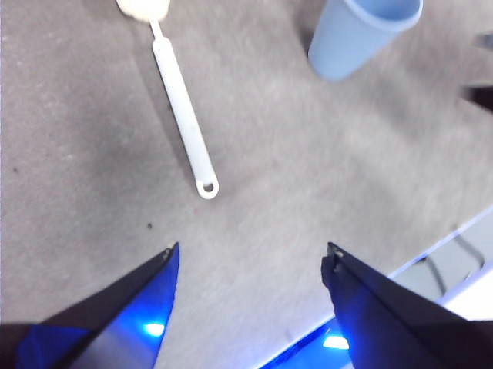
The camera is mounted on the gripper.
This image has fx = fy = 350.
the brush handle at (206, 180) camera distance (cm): 33.6
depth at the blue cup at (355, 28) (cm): 32.8
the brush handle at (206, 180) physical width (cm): 1.8
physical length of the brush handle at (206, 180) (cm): 17.8
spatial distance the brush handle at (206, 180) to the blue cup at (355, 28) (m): 0.200
